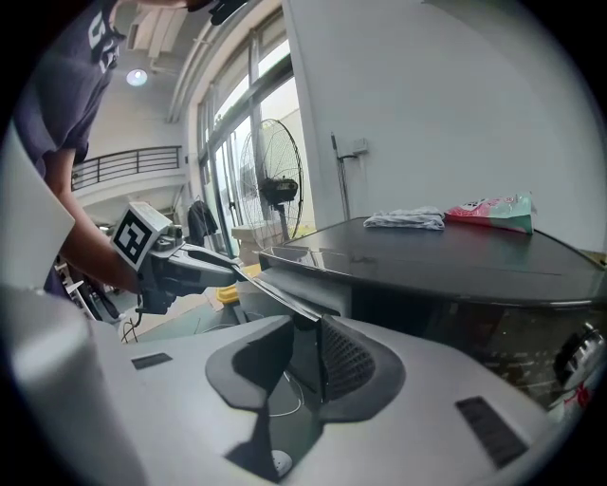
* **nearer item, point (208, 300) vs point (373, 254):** point (373, 254)
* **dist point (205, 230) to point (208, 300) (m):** 1.92
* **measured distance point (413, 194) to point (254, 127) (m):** 2.04
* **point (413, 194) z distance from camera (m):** 0.62
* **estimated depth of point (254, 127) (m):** 1.57
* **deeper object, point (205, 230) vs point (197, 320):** point (205, 230)
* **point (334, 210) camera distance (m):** 0.91
